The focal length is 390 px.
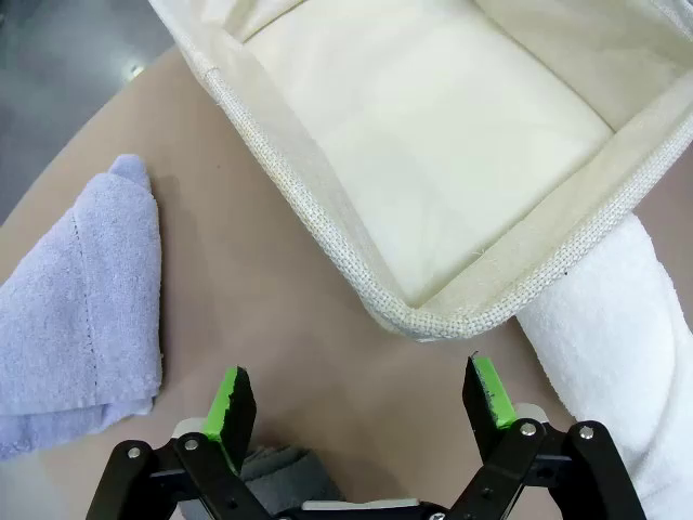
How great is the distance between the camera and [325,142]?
0.833 feet

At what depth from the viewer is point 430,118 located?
0.24m

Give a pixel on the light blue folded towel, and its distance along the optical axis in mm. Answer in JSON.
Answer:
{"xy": [76, 309], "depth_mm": 198}

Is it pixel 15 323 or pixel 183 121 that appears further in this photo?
pixel 183 121

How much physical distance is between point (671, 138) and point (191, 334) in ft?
0.97

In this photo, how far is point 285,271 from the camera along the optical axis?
0.837 ft

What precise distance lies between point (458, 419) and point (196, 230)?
0.724 feet

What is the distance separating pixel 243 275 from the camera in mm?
259

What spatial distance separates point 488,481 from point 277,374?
0.629 feet

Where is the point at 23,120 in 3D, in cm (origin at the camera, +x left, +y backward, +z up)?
(175.7, -150.6, 78.8)

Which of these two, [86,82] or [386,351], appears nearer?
[386,351]

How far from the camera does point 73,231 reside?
212 mm

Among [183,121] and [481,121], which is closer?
[481,121]

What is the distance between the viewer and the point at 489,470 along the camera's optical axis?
3.06 inches

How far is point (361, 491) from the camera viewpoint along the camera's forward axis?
232 mm

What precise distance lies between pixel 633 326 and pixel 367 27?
0.869ft

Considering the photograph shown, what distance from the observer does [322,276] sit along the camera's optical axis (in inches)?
9.89

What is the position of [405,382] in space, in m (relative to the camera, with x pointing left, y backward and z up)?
(-0.037, -0.236, -0.073)
